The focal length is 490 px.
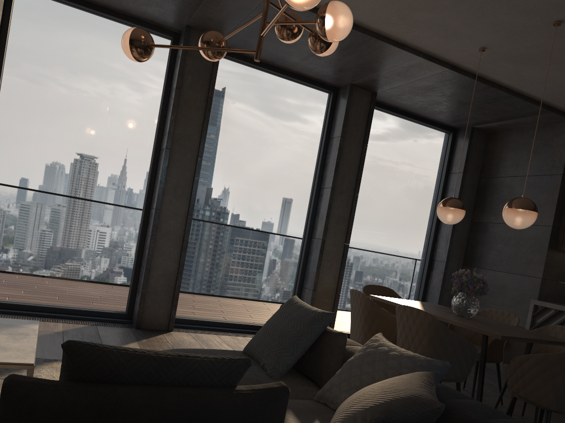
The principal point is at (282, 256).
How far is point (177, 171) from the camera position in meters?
4.86

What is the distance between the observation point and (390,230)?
6.36m

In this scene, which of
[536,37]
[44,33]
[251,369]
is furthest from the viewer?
[44,33]

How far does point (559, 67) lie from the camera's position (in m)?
4.31

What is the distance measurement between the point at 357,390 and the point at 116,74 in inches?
159

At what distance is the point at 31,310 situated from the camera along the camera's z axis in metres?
4.64

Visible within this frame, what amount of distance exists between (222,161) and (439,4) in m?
2.63

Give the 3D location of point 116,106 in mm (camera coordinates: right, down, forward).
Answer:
(-1639, -1481, 4801)

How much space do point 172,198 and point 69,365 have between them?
3.74 metres

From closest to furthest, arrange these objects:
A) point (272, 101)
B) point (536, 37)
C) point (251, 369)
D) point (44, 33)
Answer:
point (251, 369) < point (536, 37) < point (44, 33) < point (272, 101)

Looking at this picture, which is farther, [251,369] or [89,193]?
[89,193]

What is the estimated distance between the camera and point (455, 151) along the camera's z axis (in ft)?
21.5

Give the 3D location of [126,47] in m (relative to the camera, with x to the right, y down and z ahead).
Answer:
(-0.90, -1.20, 2.80)

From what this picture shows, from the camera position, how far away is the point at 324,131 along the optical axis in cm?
579

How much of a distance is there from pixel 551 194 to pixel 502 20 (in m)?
2.59

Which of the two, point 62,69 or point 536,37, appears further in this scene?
point 62,69

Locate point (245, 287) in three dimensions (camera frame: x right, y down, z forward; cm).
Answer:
(-42, 36, 559)

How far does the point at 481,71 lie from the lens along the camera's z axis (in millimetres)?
4684

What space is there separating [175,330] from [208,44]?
293 cm

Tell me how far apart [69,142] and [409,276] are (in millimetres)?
4433

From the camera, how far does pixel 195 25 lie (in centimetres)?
468

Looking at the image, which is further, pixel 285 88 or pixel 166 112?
pixel 285 88

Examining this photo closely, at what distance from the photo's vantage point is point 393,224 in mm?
6368
